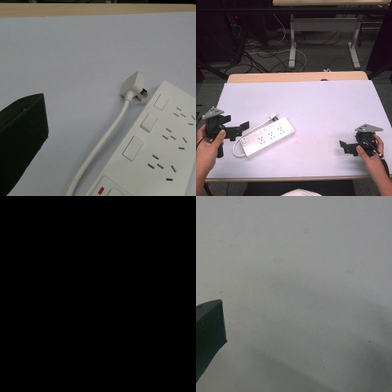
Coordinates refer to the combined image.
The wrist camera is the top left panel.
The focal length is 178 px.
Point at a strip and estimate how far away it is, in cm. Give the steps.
Pixel: (160, 147)
Edge pixels: (125, 136), (188, 179)
Span in the image = √((188 − 125)² + (179 − 136)²) = 76 px
Real span ≈ 8.4 cm
Depth = focal length × real span ÷ span in the image = 178 × 8.4 ÷ 76 = 19.7 cm
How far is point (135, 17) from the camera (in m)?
0.460
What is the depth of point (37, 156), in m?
0.199
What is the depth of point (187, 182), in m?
0.193
